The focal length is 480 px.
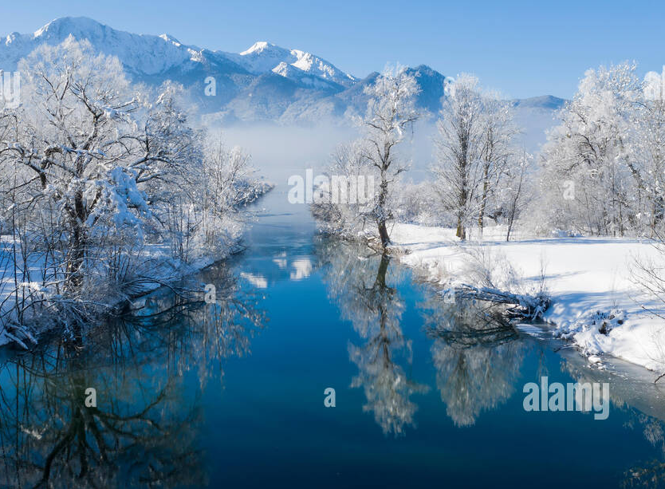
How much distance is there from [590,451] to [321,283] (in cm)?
1692

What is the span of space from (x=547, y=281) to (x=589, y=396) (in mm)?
8578

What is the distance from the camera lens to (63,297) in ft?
54.5

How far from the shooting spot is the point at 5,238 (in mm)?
24424

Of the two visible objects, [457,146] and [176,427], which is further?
[457,146]

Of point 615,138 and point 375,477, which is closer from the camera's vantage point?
point 375,477

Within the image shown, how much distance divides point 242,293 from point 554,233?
982 inches

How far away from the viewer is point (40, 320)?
17074mm

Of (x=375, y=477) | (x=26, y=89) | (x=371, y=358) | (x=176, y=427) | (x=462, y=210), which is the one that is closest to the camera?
(x=375, y=477)

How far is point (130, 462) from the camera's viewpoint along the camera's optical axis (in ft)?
32.9

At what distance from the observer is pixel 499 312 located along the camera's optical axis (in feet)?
66.3

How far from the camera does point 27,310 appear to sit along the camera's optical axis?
17343 millimetres

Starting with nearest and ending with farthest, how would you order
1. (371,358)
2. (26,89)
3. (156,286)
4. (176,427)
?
(176,427)
(371,358)
(26,89)
(156,286)

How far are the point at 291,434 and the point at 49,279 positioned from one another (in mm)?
12172

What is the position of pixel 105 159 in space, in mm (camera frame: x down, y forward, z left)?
(-3336, 18509, 8814)

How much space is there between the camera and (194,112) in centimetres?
2577

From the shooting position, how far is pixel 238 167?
43225 millimetres

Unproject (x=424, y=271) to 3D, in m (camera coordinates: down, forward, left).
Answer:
(1.53, 27.77, -5.33)

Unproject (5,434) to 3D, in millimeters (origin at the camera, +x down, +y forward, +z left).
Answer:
(4298, 11027, 7433)

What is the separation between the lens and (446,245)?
30.8 meters

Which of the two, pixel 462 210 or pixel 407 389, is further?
pixel 462 210

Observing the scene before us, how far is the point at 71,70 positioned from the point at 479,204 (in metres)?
25.1

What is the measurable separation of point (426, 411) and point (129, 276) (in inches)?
595
